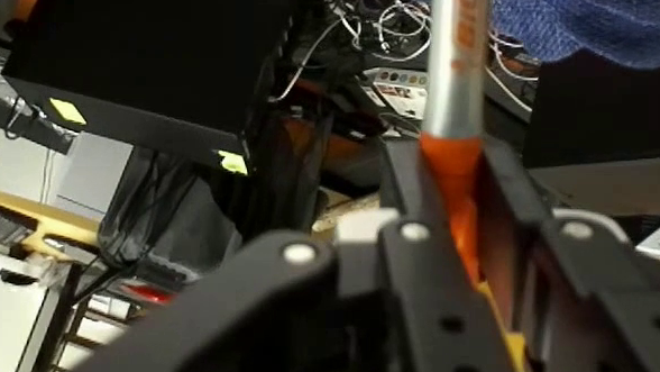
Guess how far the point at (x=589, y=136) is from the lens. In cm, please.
around 143.9 centimetres
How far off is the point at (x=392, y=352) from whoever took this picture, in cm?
around 10.8 centimetres
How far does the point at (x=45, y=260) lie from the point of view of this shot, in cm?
around 218.4 centimetres
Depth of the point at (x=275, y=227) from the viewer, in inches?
around 95.8 inches
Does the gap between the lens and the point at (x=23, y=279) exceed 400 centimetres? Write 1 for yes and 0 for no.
0
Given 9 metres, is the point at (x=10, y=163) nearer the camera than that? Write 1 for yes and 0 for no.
1
